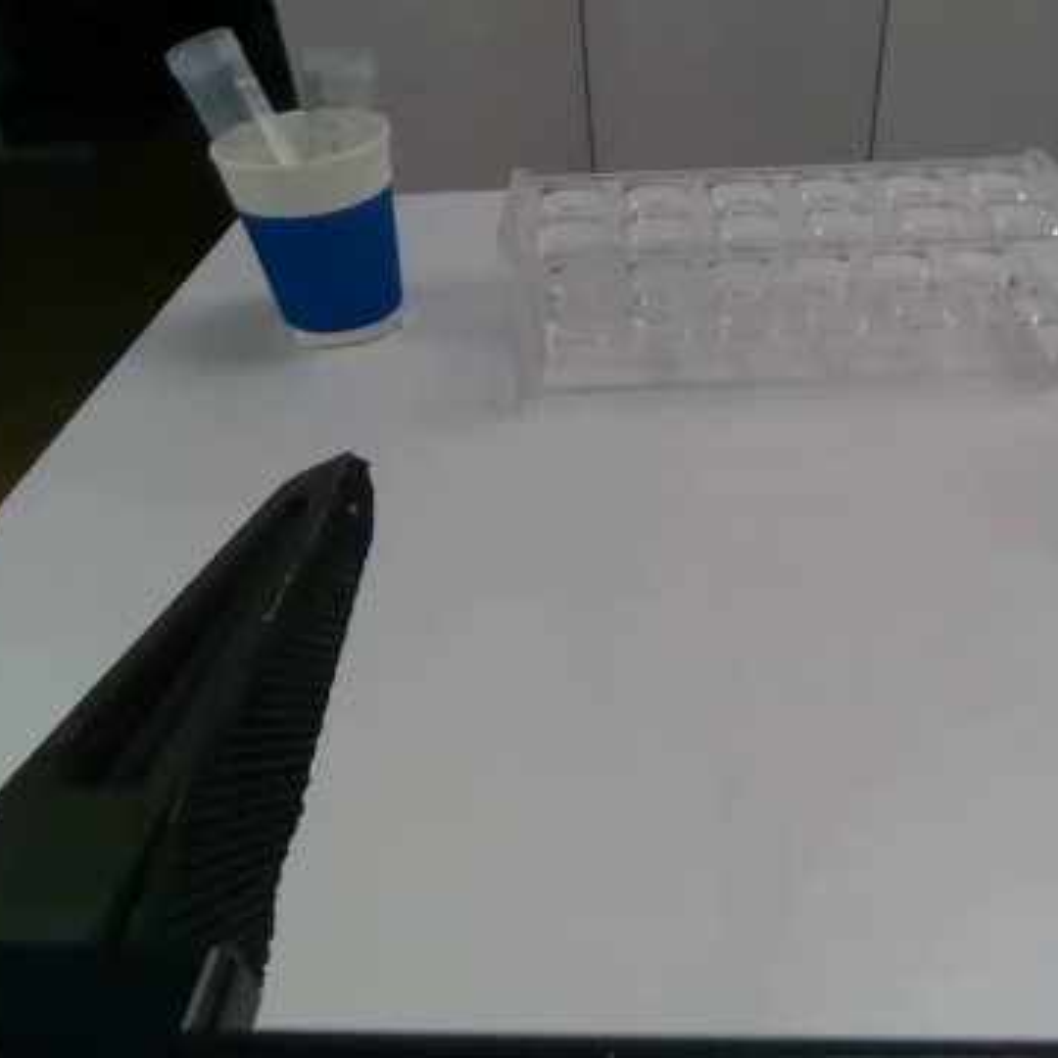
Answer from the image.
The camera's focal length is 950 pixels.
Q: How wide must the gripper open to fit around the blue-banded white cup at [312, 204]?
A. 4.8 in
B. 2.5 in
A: B. 2.5 in
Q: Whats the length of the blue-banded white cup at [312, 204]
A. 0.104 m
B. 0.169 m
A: A. 0.104 m
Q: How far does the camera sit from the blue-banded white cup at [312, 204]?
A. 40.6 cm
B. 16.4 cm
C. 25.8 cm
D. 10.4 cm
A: A. 40.6 cm
